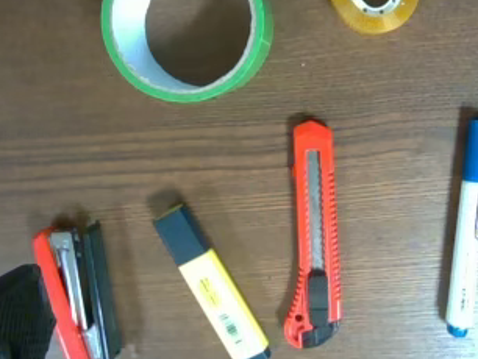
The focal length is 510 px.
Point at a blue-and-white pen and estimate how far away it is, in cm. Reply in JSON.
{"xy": [461, 303], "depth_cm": 31.8}
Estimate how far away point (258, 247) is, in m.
0.334
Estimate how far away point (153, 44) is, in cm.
32.6
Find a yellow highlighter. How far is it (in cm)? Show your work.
Position in the image: (200, 266)
Opposite edges: (195, 298), (229, 278)
Span in the image = sqrt((229 - 195)**2 + (298 - 278)**2) = 39 px
Real span ~ 2.5 cm
Distance from the camera = focal length * real span / span in the image = 510 * 2.5 / 39 = 32.7 cm
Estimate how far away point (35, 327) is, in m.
0.089
